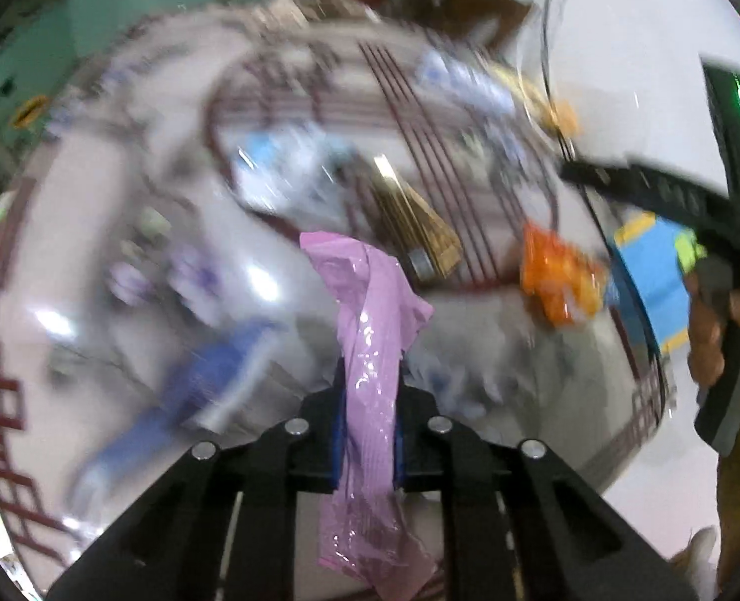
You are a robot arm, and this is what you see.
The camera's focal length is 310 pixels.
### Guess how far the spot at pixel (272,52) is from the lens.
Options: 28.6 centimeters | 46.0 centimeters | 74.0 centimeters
28.6 centimeters

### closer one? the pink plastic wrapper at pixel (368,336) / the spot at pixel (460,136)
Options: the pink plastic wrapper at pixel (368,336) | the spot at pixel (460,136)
the pink plastic wrapper at pixel (368,336)

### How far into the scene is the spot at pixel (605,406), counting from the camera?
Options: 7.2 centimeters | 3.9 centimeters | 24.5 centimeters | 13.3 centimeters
24.5 centimeters

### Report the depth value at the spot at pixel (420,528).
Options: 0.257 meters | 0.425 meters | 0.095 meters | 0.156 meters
0.156 meters

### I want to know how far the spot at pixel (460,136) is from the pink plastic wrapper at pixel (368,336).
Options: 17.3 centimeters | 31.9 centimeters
31.9 centimeters

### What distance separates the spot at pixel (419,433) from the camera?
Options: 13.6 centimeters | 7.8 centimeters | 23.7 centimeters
7.8 centimeters

